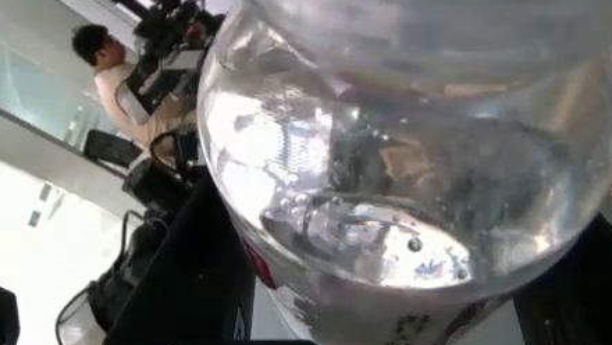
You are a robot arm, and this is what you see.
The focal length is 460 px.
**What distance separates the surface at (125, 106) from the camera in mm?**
1806 mm

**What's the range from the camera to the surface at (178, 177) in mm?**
678 mm

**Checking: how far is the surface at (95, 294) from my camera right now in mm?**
718 mm

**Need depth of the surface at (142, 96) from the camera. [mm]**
1803 mm

